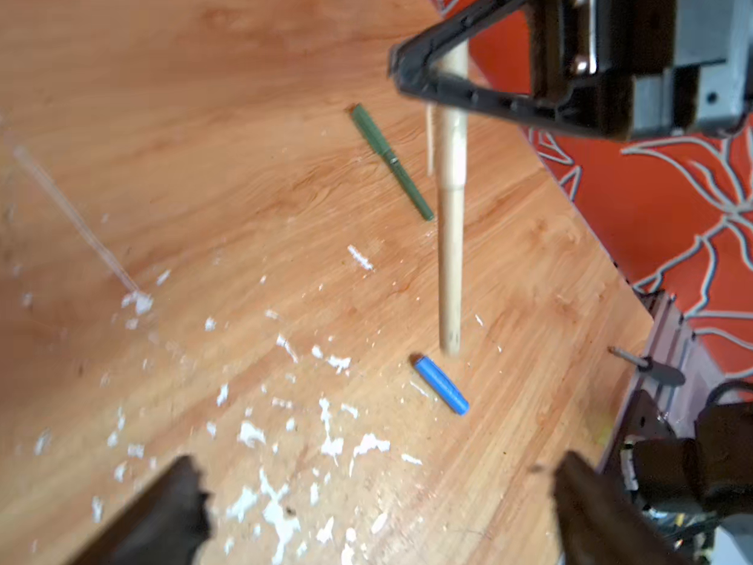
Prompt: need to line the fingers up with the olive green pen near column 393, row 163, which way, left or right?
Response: right

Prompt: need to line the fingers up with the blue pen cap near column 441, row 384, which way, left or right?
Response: right

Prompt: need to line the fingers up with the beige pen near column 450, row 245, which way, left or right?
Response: right

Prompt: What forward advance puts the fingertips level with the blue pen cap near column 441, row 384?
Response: 19.5 cm

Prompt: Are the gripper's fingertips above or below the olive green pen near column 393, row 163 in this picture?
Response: below

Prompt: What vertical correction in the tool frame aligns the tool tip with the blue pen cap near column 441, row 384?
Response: 16.6 cm down

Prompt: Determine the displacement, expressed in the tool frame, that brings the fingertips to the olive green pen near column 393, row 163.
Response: 2.8 cm right, 3.4 cm down and 35.5 cm forward

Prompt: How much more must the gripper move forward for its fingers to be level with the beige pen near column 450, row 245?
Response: 10.7 cm

